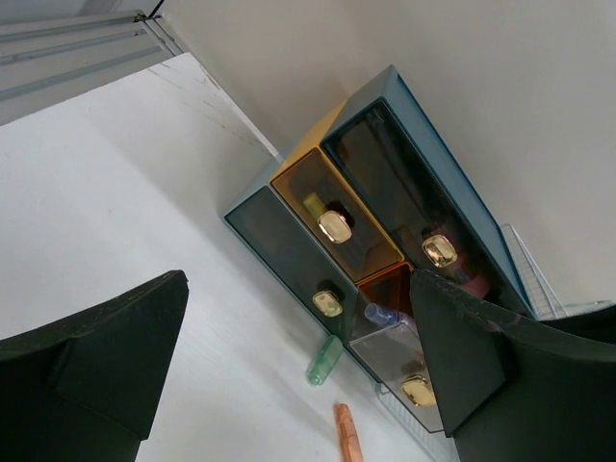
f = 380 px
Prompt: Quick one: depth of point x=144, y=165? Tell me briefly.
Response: 39.7 cm or so.

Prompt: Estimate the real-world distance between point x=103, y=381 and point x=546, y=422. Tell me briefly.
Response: approx 9.6 cm

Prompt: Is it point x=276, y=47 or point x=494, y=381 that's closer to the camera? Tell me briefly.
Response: Closer: point x=494, y=381

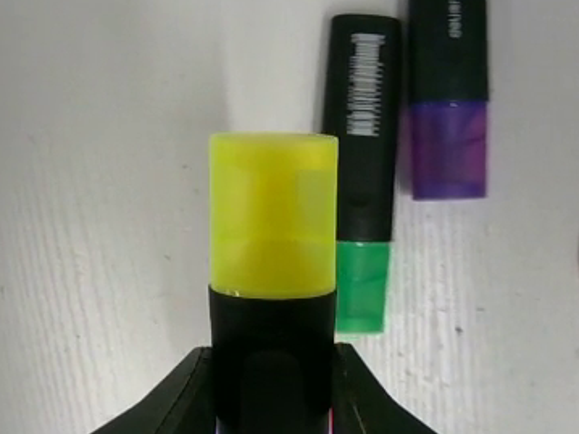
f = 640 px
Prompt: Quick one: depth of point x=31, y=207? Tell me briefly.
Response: 22.1 cm or so.

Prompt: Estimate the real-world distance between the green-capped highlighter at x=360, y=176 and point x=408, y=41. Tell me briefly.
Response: approx 4.7 cm

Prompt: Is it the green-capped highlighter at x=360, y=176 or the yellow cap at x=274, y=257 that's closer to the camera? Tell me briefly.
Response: Closer: the yellow cap

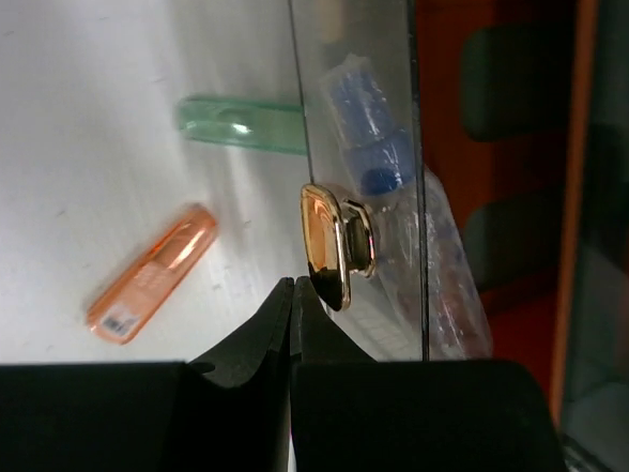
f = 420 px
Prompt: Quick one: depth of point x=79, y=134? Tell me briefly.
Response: 19.7 cm or so.

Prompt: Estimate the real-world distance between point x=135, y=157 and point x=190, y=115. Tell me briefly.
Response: approx 3.5 cm

